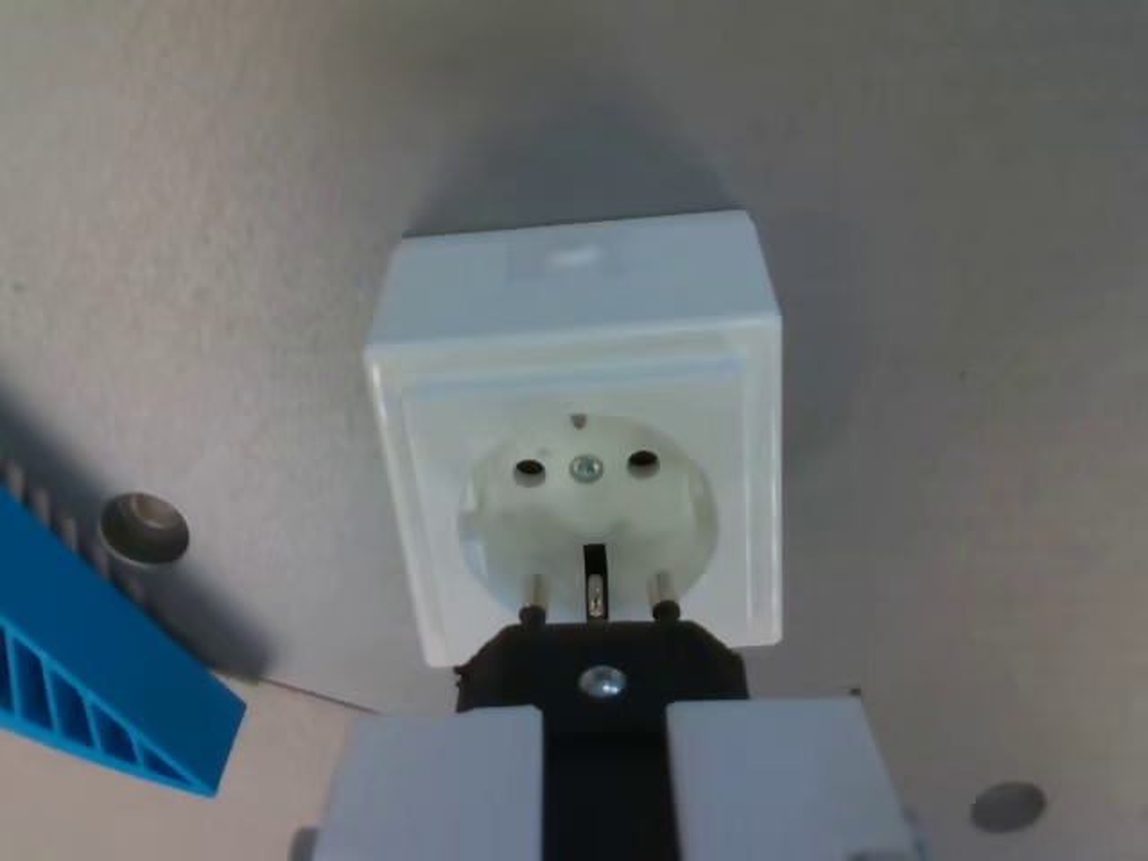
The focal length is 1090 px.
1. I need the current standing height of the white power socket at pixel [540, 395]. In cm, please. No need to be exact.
In this pose, the height of the white power socket at pixel [540, 395] is 5 centimetres.
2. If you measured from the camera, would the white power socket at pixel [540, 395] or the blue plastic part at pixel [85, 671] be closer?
Comparing how far the white power socket at pixel [540, 395] and the blue plastic part at pixel [85, 671] are from the camera, the nearer is the white power socket.
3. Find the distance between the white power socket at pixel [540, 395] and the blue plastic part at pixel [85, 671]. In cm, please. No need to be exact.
The distance separating the white power socket at pixel [540, 395] and the blue plastic part at pixel [85, 671] is roughly 11 centimetres.
